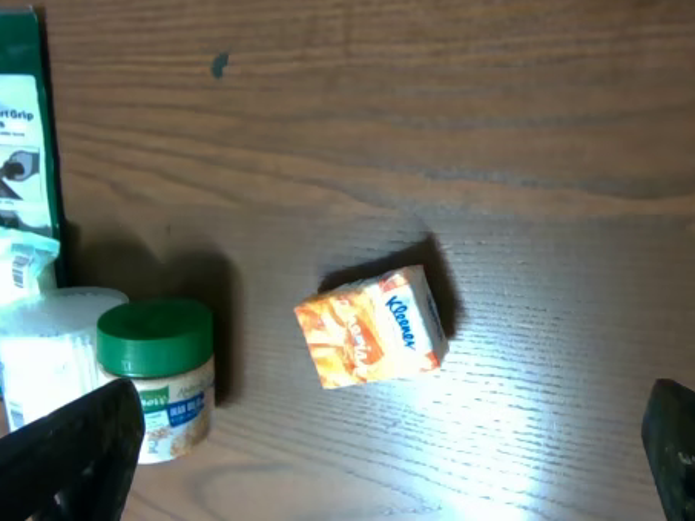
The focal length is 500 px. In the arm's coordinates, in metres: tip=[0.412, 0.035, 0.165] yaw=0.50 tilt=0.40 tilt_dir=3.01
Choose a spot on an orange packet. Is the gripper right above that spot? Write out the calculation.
Orange packet: pixel (368, 322)
Going straight down, the gripper lands at: (499, 249)
Offset right in the picture ≈ -0.060 m
Offset up in the picture ≈ -0.038 m
Picture right, in the arm's axes = (cos(yaw), sin(yaw)) = (cos(0.50), sin(0.50)) = (0.878, 0.479)
Picture up, in the arm's axes = (-sin(yaw), cos(yaw)) = (-0.479, 0.878)
Move = offset right · picture right + offset up · picture up = -0.060 · (0.878, 0.479) + (-0.038) · (-0.479, 0.878) = (-0.034, -0.062) m
Target = tip + move = (0.412, 0.035) + (-0.034, -0.062) = (0.378, -0.027) m
Distance to move = √((-0.034)² + (-0.062)²) = 0.071 m
Lined up (within 0.02 m)? 0.071 ≥ 0.02, so no
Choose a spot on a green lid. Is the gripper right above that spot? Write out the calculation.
Green lid: pixel (154, 331)
Going straight down, the gripper lands at: (499, 249)
Offset right in the picture ≈ -0.185 m
Offset up in the picture ≈ -0.054 m
Picture right, in the arm's axes = (cos(yaw), sin(yaw)) = (cos(0.50), sin(0.50)) = (0.878, 0.479)
Picture up, in the arm's axes = (-sin(yaw), cos(yaw)) = (-0.479, 0.878)
Move = offset right · picture right + offset up · picture up = -0.185 · (0.878, 0.479) + (-0.054) · (-0.479, 0.878) = (-0.137, -0.136) m
Target = tip + move = (0.412, 0.035) + (-0.137, -0.136) = (0.275, -0.101) m
Distance to move = √((-0.137)² + (-0.136)²) = 0.193 m
Lined up (within 0.02 m)? 0.193 ≥ 0.02, so no
